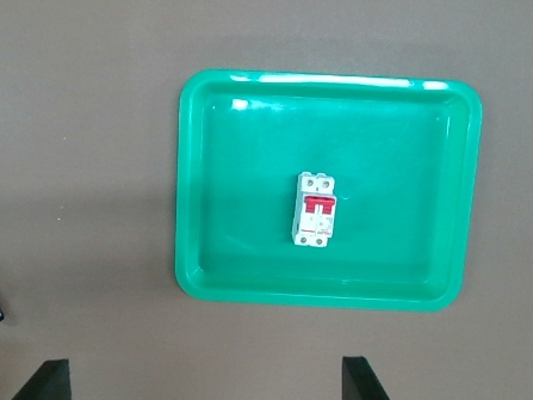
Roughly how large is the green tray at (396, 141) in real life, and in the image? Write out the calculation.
Real size ≈ 33.2 cm
Edges: (178, 183), (471, 197)
Size in the image = √((471 − 178)² + (197 − 183)²) = 293 px
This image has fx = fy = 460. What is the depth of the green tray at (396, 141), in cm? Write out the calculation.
Distance = focal length × real size ÷ size in the image = 460 × 33.2 ÷ 293 = 52.1 cm
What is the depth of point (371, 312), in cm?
56.2
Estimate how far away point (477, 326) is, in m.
0.56
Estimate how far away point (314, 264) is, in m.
0.56
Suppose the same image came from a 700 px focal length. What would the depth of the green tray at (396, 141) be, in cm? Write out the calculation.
Distance = focal length × real size ÷ size in the image = 700 × 33.2 ÷ 293 = 79.3 cm
